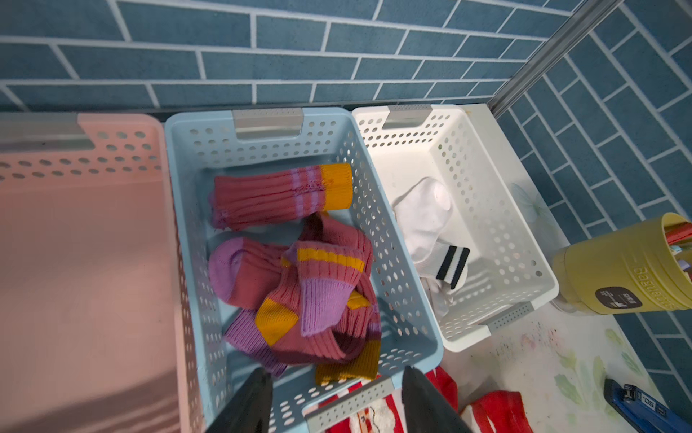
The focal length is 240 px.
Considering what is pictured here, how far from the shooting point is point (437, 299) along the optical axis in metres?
0.316

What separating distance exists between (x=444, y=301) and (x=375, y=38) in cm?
35.3

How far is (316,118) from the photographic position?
294 millimetres

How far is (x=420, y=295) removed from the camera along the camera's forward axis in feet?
0.819

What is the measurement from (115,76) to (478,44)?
0.529 metres

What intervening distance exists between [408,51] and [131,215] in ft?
1.426

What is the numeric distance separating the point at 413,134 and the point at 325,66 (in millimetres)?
169

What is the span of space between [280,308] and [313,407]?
9.4 centimetres

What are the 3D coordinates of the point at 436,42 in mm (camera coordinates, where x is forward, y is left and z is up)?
(382, -155, 279)

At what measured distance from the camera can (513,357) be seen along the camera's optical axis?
0.361 metres

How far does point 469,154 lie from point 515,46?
0.256 meters

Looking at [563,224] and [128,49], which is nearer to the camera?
[128,49]

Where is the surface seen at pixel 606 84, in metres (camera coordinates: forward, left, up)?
(0.442, -0.488, 0.251)

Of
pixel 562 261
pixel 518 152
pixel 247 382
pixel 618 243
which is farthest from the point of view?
pixel 518 152

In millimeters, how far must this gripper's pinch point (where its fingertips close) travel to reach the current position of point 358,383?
173

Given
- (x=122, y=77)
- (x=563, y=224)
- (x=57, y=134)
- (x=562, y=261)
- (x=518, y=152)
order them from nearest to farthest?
1. (x=57, y=134)
2. (x=122, y=77)
3. (x=562, y=261)
4. (x=563, y=224)
5. (x=518, y=152)

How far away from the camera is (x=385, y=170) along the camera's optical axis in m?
0.403

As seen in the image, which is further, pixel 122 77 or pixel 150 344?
pixel 122 77

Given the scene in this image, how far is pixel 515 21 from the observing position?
403 millimetres

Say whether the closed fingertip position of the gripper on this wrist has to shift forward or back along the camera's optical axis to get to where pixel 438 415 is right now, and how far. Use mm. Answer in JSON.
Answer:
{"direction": "back", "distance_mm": 28}

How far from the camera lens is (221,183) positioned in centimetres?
27.0

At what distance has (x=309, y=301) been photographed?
0.191 meters

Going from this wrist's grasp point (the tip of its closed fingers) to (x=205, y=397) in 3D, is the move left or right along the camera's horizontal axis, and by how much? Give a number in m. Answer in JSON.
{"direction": "left", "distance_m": 0.097}

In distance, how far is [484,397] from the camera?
0.314 metres

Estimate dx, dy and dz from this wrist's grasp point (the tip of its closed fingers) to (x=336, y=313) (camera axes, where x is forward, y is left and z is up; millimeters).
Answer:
(123, 2, -19)

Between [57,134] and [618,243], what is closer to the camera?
[57,134]

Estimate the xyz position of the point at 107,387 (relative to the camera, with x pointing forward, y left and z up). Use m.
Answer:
(0.221, 0.212, -0.134)
